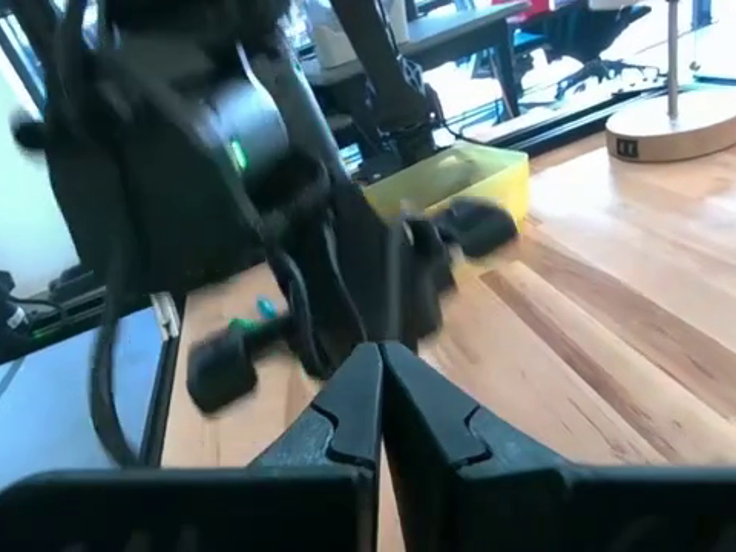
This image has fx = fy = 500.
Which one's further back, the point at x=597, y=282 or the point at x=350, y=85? point at x=350, y=85
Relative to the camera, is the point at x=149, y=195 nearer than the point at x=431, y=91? Yes.
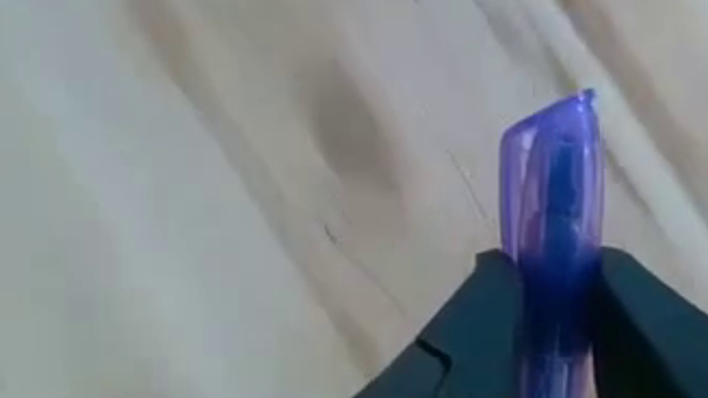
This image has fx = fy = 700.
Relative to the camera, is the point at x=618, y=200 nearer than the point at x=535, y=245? No.
